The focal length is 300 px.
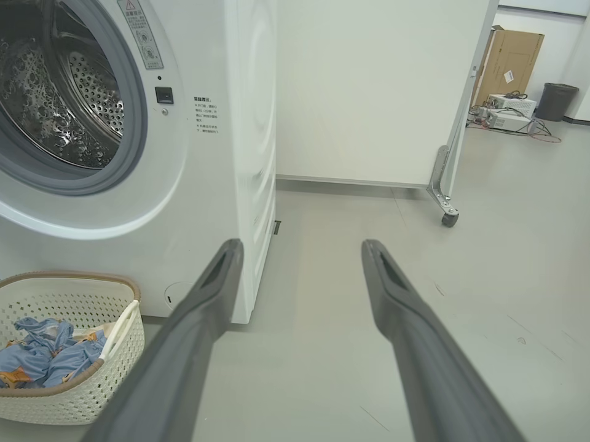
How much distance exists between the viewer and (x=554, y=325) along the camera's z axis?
25.54 inches

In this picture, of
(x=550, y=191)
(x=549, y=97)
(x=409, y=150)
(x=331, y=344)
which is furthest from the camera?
(x=549, y=97)

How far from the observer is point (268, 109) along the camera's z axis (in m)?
0.69

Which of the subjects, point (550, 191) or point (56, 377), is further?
point (550, 191)

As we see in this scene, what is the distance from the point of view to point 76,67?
2.117 ft

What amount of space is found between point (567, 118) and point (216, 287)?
3.45 metres

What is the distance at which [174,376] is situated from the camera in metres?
0.06

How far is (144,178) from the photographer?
46.5 cm

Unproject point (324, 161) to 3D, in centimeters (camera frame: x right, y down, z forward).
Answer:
(10.3, -21.2, 110.6)

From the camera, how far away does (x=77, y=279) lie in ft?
1.76

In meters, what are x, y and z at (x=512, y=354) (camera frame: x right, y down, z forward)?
(0.430, 0.264, 0.583)

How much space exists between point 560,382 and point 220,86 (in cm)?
75.2

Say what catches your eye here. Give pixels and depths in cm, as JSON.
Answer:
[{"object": "cardboard box", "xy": [509, 61], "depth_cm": 253.6}, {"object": "basket", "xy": [50, 392], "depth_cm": 36.5}, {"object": "dark bin", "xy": [557, 102], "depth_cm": 247.8}]

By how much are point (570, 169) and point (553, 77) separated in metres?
1.72

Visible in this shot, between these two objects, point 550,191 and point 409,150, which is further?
point 550,191

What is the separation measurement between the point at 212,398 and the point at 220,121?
17.29 inches

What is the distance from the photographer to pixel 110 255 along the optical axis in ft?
1.70

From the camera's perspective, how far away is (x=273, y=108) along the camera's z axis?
0.77 metres
